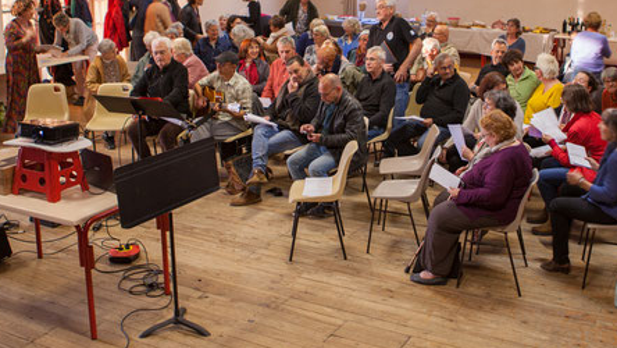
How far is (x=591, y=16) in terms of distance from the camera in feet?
28.4

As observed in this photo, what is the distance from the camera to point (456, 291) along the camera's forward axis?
524 cm

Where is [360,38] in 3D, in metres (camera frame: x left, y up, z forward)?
(-0.60, 1.56, 8.88)

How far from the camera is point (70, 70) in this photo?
438 inches

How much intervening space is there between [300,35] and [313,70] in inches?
98.9

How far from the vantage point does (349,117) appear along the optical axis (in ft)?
21.2

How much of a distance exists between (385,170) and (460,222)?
1.43 meters

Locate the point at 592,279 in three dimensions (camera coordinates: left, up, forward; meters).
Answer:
(-2.00, -0.74, 5.36)

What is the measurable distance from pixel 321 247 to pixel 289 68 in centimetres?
176

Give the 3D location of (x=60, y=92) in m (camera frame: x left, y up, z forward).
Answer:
(2.29, 0.76, 7.33)

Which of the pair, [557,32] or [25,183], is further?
[557,32]

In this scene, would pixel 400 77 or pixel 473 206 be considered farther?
pixel 400 77

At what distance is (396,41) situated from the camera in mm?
8385

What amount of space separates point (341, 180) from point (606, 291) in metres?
1.98

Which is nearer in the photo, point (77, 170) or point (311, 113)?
point (77, 170)

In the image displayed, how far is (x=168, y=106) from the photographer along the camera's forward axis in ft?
19.9

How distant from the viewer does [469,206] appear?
5.08 metres

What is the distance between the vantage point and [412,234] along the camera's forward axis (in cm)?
626

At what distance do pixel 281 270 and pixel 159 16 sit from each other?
20.7 ft

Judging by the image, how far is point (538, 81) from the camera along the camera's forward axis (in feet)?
24.5

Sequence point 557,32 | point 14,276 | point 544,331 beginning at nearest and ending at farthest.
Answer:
point 544,331, point 14,276, point 557,32

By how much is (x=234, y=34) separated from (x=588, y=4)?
8.35 metres

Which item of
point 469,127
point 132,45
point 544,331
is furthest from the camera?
point 132,45
